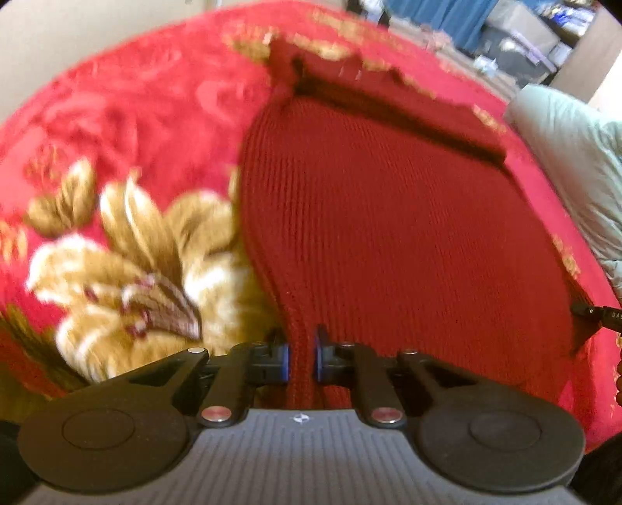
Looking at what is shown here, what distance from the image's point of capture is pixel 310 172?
24.8cm

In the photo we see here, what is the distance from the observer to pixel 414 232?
0.253 m

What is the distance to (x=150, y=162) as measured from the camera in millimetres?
217

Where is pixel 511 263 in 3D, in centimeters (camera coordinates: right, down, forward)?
(25.2, 0.5, 28.5)

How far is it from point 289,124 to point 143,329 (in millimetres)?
238

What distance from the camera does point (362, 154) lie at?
292mm

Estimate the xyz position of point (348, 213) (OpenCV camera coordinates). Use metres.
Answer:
(0.038, -0.038, 0.237)

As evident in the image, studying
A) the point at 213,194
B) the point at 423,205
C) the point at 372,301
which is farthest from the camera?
the point at 423,205

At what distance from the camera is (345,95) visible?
0.331 meters

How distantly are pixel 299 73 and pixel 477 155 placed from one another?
0.327m

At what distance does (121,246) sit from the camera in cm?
17.5

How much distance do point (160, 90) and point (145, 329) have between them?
0.285m

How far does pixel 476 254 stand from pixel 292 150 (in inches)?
8.54

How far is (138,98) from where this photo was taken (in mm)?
257

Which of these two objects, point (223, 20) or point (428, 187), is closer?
point (428, 187)

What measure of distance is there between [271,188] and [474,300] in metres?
0.199

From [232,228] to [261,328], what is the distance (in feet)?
0.259

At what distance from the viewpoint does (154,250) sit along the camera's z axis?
18.3 centimetres

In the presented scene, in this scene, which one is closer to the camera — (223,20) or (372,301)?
(372,301)

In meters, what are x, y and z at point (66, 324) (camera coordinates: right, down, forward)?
(-0.148, 0.041, 0.133)

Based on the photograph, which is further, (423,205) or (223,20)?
(223,20)

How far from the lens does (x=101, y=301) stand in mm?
152

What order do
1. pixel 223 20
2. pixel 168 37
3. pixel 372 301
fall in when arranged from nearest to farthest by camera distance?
pixel 372 301 < pixel 168 37 < pixel 223 20
